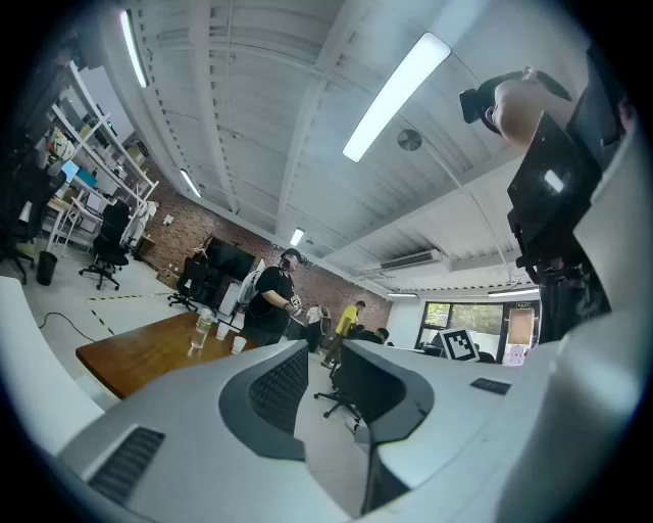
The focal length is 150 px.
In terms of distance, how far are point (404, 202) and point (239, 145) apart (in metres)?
2.916

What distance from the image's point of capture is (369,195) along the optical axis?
7.556 feet

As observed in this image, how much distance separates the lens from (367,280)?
566.8cm

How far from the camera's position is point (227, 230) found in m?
4.409

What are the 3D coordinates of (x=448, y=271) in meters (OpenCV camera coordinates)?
(2.565, 0.221, 2.787)

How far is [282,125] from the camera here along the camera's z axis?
160.2cm

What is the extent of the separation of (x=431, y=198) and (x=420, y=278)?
9.575 ft

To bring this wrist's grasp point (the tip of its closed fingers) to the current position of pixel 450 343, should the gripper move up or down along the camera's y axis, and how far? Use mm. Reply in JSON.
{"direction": "down", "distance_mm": 74}

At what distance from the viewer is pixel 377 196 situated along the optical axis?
2.262 m

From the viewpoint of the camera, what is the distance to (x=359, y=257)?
459.4 centimetres

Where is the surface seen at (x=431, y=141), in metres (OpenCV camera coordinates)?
(1.037, -1.195, 1.143)

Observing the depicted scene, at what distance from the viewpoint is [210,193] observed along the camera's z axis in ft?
12.846

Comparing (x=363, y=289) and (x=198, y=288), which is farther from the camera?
(x=363, y=289)

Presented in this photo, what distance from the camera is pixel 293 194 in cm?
297.7

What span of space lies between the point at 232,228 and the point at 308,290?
324.3cm

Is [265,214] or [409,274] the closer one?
[409,274]

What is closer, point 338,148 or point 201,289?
point 338,148

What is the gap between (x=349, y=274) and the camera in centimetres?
561.6

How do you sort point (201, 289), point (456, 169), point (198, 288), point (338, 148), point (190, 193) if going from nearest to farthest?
point (456, 169)
point (338, 148)
point (198, 288)
point (201, 289)
point (190, 193)

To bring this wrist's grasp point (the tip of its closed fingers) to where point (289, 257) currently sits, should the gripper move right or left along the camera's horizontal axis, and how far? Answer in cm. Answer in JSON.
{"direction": "left", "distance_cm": 43.1}

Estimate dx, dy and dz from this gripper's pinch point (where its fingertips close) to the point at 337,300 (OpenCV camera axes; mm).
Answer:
(340, 1359, 5223)

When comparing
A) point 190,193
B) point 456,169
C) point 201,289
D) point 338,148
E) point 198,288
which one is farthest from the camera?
point 190,193

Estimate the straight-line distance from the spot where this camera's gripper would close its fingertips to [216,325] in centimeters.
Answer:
132.7

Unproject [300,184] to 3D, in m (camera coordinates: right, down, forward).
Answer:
(-0.487, -1.389, 2.618)

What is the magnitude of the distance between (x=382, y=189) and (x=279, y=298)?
2.008m

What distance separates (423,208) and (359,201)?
1.056 metres

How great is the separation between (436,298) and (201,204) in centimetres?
819.5
